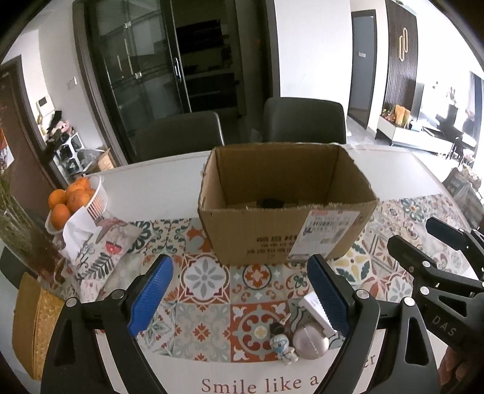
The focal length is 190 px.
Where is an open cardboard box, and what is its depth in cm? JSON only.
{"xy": [266, 239], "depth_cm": 25.1}
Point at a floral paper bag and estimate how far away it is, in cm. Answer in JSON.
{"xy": [99, 254], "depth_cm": 29.3}
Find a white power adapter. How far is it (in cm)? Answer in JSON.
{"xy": [314, 304], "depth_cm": 22.7}
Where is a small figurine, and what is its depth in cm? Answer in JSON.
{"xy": [282, 348], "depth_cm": 19.7}
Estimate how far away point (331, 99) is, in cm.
119.4
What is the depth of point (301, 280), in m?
0.290
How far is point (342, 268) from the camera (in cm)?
29.2
